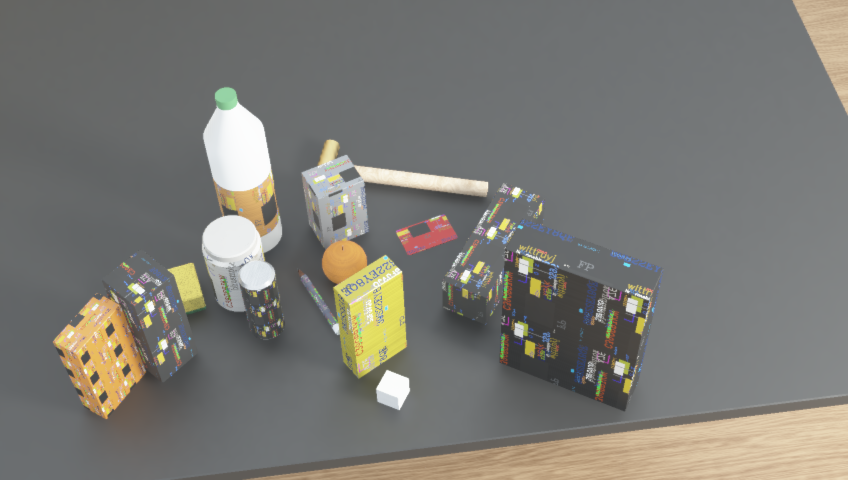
**Question:** Please determine how far apart the surface at x=809, y=348 and the hammer at x=409, y=177 are. Reply in plain English.
**Answer:** I'd say 2.2 feet.

**Question:** From this vantage point, how far off is the surface at x=617, y=434? Reply in plain English.
**Answer:** The camera is 8.7 feet from the surface at x=617, y=434.

**Question:** The box at x=100, y=355 is how far from the camera? Reply in plain English.
**Answer:** About 5.4 feet from the camera.

